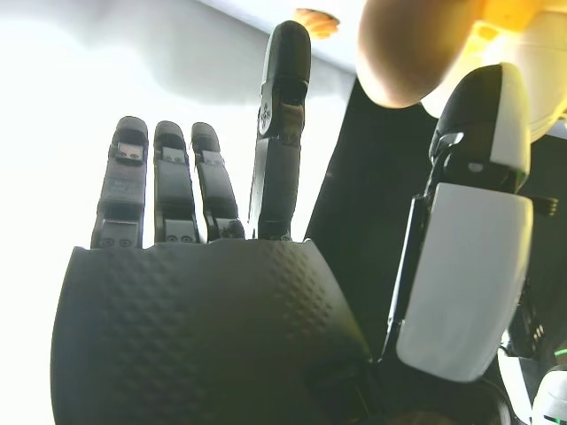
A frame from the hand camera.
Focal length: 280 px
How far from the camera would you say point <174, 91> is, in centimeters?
33.8 cm
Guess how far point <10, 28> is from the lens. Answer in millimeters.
225 mm
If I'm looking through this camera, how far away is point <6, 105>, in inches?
9.4 in
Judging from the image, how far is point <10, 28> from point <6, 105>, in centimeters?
6.5 cm
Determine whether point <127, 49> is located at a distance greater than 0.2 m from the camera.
yes
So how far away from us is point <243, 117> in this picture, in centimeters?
41.4 cm
